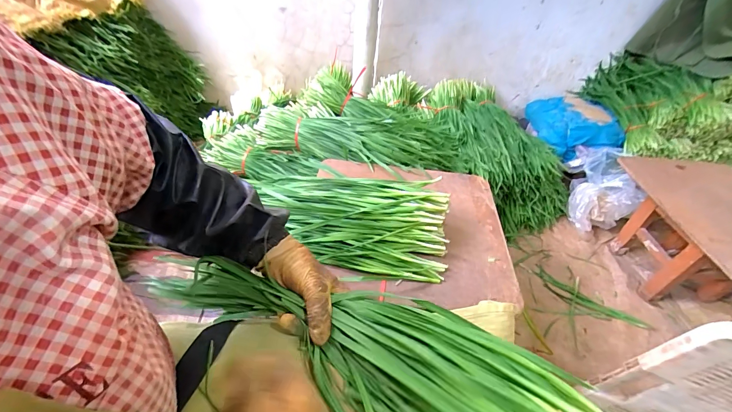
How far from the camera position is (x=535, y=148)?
1.150 metres

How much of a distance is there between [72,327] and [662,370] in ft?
2.384

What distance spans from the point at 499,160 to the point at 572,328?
0.528 metres

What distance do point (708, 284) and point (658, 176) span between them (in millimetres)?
367

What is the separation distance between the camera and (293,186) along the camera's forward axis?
0.667m

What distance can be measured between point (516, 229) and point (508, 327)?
82.2 cm

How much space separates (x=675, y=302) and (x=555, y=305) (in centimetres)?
39.8

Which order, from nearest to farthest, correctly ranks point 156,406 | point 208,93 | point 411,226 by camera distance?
point 156,406 → point 411,226 → point 208,93

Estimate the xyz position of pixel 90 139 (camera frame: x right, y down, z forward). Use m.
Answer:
(-0.166, -0.040, 0.201)

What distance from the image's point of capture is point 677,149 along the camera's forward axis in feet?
3.841

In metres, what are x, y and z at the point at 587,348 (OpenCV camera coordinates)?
(0.592, 0.380, 0.895)

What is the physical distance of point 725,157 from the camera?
1174mm

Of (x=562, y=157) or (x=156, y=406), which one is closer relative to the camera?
(x=156, y=406)

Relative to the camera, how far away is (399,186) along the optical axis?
62.0 cm

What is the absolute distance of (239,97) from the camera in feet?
4.337

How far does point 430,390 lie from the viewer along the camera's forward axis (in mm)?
305

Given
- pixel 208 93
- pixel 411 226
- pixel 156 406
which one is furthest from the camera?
pixel 208 93

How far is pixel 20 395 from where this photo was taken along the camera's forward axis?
0.459 feet

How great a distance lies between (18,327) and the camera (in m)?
0.143

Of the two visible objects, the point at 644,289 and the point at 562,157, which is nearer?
the point at 644,289

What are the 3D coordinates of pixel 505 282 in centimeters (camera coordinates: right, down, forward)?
(24.2, 13.3, 58.0)

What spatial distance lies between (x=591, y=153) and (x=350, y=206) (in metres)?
1.091

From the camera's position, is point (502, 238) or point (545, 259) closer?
point (502, 238)
